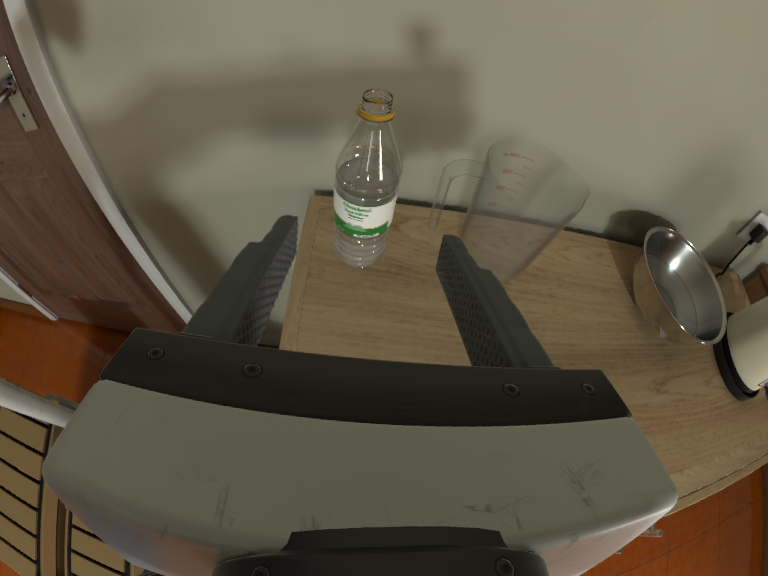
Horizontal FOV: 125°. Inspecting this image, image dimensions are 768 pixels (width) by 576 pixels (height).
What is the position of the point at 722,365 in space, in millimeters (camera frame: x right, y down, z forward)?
(597, 137, 407)

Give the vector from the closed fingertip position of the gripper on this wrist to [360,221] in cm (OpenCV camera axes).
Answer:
(-1.4, -4.0, 13.9)

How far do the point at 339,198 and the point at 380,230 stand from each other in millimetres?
58

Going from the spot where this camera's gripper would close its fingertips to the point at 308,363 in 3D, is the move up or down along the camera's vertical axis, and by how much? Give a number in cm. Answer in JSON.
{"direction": "down", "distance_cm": 4.3}

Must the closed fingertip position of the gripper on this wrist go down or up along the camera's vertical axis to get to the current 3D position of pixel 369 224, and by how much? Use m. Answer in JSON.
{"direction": "up", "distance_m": 0.037}

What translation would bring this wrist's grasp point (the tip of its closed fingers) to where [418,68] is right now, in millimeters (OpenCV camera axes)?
(46, -207, 119)

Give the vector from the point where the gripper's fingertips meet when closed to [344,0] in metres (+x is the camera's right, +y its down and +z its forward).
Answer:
(-0.029, -0.249, 0.052)

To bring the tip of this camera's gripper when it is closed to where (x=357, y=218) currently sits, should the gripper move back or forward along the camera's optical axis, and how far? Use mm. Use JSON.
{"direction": "forward", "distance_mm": 135}

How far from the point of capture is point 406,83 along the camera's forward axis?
0.342m

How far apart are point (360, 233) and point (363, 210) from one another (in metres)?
0.036

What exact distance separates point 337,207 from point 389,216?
0.054 m

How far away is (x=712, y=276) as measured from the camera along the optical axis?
1.321 feet

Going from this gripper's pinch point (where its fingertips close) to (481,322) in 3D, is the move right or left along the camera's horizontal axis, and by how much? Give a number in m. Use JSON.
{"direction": "right", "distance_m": 0.047}

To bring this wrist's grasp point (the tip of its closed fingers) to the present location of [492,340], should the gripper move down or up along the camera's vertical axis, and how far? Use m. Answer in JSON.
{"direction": "down", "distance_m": 0.045}

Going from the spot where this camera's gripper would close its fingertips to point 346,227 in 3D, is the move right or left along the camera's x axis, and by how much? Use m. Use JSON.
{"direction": "left", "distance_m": 0.030}

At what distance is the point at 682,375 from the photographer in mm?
404

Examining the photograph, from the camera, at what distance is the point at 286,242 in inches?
6.59

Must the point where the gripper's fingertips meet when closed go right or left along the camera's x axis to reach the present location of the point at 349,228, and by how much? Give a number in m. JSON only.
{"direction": "left", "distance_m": 0.027}

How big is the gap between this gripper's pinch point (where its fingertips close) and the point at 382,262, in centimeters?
22.6

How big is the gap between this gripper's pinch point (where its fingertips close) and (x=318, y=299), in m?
0.205
